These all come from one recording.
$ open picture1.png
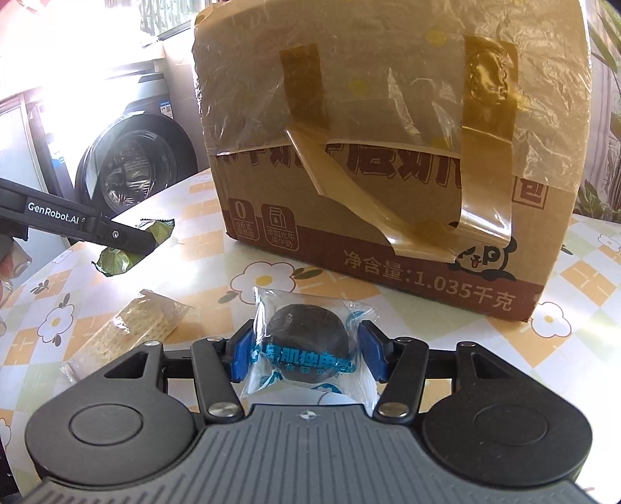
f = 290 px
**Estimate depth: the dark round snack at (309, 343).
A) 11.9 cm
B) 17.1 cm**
A)

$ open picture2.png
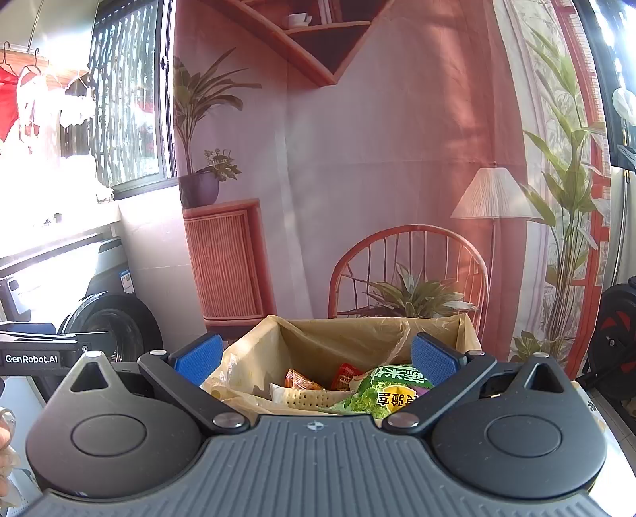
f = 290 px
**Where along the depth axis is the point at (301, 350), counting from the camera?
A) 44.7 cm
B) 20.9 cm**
A)

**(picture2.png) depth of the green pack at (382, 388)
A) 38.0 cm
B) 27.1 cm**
B)

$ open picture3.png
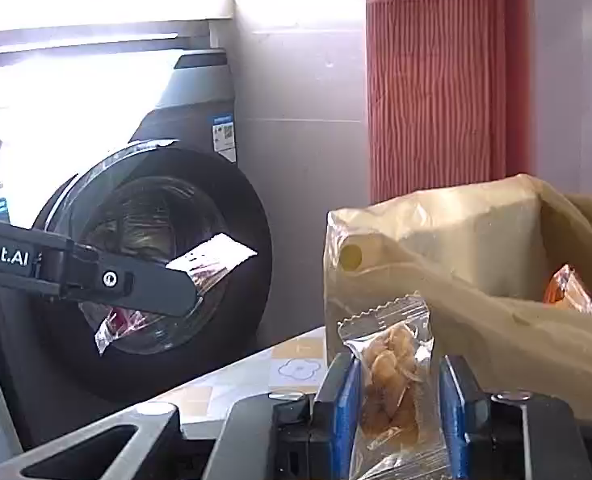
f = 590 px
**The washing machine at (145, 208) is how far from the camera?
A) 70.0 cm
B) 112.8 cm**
B)

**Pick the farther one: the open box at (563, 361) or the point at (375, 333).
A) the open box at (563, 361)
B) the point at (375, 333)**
A)

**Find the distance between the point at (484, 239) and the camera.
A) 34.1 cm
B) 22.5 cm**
A)

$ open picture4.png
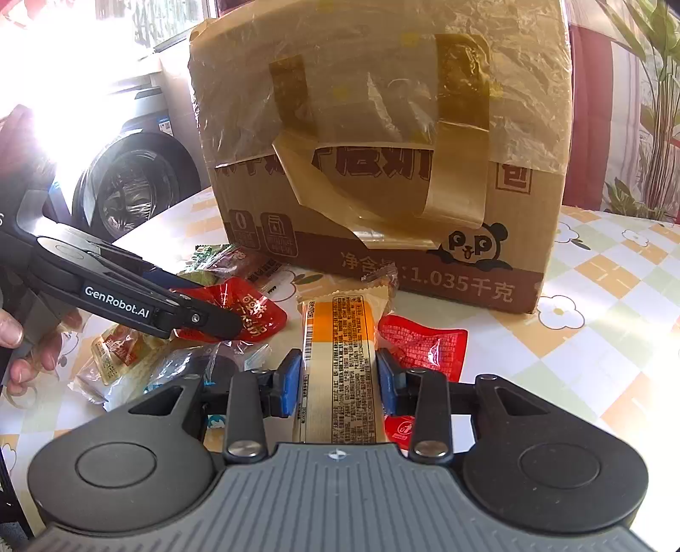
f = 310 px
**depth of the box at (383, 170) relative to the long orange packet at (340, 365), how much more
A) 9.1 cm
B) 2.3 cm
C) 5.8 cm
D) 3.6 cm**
C)

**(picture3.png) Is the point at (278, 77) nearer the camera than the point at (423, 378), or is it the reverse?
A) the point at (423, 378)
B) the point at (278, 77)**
A)

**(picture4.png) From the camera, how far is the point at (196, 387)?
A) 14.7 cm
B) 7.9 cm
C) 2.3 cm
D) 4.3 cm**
B)

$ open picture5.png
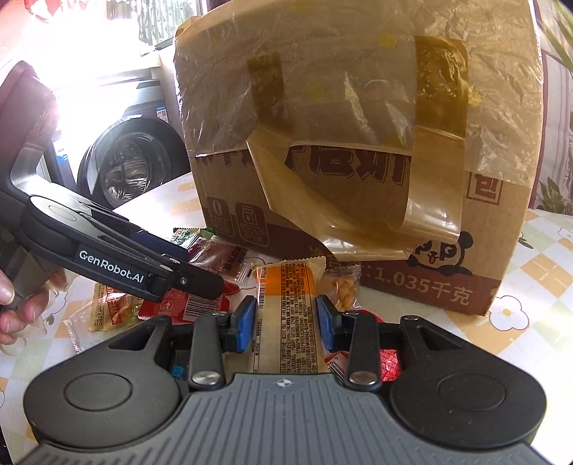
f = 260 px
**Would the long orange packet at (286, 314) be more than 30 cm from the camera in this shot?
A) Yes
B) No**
B)

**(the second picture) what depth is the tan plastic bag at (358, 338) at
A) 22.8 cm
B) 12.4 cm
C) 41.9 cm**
C)

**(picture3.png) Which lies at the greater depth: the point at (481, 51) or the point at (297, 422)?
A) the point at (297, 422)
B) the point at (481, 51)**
B)

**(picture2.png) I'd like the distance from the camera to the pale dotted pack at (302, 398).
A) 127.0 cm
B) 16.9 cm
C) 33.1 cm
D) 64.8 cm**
C)

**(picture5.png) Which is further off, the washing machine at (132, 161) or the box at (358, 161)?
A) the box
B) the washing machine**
B)

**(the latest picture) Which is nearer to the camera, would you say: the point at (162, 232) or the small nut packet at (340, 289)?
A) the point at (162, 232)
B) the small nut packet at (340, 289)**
B)

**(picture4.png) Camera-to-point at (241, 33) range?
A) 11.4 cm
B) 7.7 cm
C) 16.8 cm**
C)

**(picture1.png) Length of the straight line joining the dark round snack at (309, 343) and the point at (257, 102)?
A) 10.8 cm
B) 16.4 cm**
B)

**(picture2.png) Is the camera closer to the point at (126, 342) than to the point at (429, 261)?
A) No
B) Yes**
A)

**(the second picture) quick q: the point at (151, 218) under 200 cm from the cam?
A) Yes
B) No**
A)

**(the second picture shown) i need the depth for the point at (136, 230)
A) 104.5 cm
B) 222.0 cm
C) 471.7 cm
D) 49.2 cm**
A)

